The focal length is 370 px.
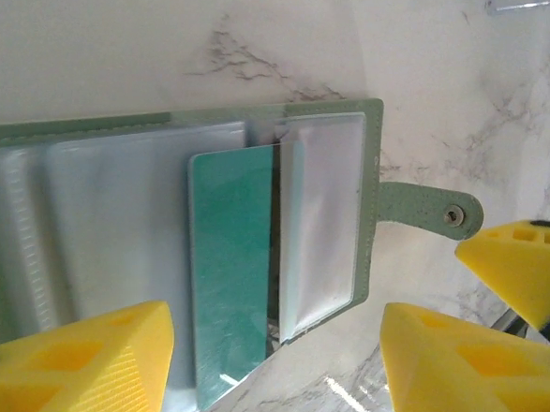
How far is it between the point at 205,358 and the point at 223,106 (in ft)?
0.27

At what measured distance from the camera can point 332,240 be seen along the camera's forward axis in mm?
161

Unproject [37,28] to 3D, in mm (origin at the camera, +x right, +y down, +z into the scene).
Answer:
(-54, -41, 83)

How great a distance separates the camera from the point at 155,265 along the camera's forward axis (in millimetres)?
104

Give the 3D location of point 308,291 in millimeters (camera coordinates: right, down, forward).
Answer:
(14, 37, 157)

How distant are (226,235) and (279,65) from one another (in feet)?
0.21

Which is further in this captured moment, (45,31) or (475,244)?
(475,244)

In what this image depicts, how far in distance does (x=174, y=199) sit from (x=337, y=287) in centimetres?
9.9

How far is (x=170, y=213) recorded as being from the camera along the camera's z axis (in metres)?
0.10

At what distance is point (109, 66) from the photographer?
0.09m

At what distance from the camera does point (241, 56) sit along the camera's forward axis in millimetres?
119

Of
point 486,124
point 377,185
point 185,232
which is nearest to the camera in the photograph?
point 185,232

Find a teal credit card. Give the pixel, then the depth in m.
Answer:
(230,275), 0.119 m

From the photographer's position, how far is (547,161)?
0.38 meters

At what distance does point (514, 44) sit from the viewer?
256 millimetres

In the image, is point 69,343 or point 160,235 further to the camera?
point 160,235

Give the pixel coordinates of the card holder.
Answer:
(373, 163)

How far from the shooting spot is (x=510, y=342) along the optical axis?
6.9cm

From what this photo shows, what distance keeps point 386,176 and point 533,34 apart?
19.6 cm
